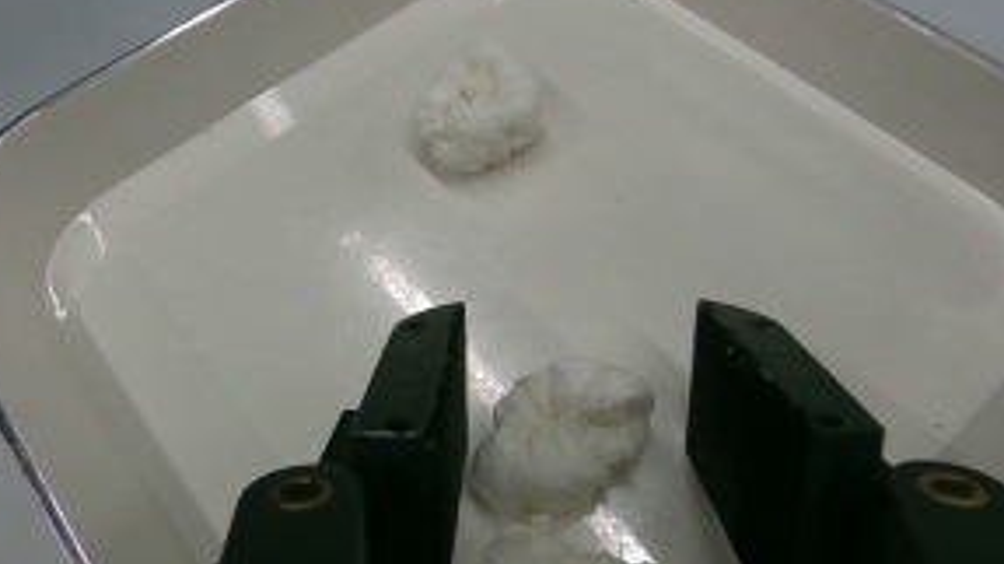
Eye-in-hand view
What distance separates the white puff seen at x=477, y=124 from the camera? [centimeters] Around 12.9 cm
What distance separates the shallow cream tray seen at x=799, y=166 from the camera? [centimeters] Around 13.5 cm
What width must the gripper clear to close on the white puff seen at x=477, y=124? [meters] Around 0.023 m
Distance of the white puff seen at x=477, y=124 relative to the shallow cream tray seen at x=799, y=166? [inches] Around 2.3 in
